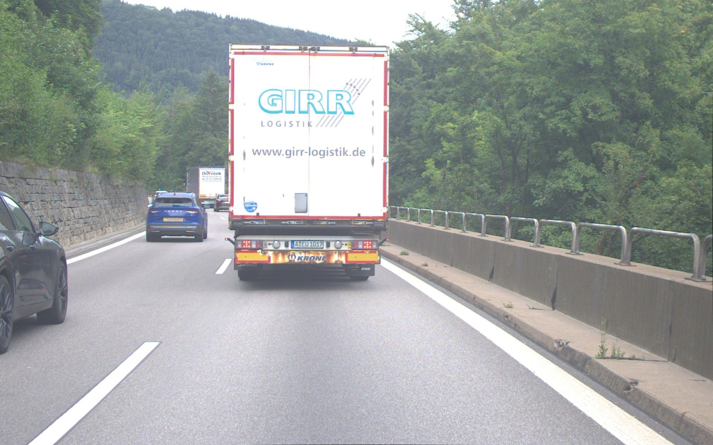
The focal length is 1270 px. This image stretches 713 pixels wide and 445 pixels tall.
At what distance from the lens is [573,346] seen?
12.2 meters

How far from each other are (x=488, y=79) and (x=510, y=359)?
33.1 metres

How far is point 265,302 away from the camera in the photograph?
61.5 ft

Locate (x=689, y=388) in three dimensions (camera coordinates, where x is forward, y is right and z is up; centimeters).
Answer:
(961, 253, -128)

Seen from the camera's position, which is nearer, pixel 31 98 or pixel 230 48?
pixel 230 48

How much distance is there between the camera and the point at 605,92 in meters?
38.5

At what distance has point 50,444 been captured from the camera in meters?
7.90

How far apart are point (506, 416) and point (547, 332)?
176 inches

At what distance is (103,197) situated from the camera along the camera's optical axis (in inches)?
1728

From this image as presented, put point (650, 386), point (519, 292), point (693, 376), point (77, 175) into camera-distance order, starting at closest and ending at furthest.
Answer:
point (650, 386) < point (693, 376) < point (519, 292) < point (77, 175)

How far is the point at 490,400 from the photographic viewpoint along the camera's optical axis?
9.79 meters

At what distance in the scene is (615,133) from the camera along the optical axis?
127ft

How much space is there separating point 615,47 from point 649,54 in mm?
1335

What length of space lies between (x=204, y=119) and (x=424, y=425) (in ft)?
37.7

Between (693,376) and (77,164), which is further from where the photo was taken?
(77,164)

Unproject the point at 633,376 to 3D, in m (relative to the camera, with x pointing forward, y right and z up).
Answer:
(9.98, 2.19, -1.24)

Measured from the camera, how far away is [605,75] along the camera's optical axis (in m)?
38.7

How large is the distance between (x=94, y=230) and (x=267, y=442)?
32152 mm

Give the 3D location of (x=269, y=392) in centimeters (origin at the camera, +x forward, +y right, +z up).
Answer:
(997, -66, -136)

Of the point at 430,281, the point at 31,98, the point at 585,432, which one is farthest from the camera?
the point at 31,98

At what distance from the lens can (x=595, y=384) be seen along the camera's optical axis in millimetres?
10452

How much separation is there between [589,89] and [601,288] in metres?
26.4

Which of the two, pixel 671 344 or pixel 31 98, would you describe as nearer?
pixel 671 344
